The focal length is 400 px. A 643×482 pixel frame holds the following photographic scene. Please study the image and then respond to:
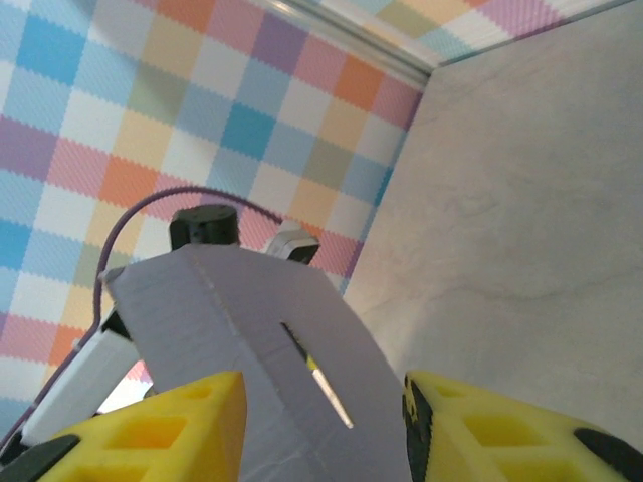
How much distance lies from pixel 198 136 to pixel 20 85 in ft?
0.97

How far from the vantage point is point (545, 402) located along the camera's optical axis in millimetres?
366

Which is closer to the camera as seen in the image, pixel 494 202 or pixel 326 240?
pixel 494 202

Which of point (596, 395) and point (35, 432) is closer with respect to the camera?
point (596, 395)

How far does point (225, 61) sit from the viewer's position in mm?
733

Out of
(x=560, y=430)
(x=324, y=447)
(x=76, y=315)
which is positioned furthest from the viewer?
(x=76, y=315)

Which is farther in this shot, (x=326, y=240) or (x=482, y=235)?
(x=326, y=240)

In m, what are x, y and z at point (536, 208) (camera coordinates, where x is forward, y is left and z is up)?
(0.446, -0.249, 0.039)

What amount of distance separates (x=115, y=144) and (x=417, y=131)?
0.57 meters

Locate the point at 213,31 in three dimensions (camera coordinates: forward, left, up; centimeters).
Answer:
(71.6, 18.9, 38.6)

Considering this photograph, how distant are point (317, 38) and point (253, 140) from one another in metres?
0.23

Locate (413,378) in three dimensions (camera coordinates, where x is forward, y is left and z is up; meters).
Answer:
(0.085, -0.021, -0.029)

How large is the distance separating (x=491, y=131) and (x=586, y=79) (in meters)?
0.14

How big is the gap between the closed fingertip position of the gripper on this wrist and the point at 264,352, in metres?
0.06

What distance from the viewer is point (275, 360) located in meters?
0.15

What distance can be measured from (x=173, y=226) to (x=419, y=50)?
0.60m

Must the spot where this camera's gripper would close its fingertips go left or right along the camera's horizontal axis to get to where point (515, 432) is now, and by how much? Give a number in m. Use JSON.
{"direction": "right", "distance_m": 0.034}

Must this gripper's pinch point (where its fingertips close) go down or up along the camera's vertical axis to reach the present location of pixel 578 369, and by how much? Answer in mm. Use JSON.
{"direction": "down", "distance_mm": 78}

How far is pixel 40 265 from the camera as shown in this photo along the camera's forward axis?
73.4cm

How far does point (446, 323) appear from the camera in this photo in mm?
523

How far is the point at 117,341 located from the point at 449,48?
2.265 feet

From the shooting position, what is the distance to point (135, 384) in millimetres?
776

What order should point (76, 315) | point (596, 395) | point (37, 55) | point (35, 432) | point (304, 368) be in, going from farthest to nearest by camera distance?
1. point (76, 315)
2. point (37, 55)
3. point (35, 432)
4. point (596, 395)
5. point (304, 368)

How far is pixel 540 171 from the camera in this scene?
17.97 inches

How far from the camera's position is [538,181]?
0.46 m

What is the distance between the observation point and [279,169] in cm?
80.6

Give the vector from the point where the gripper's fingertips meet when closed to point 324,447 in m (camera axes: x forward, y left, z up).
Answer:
(0.039, -0.001, -0.034)
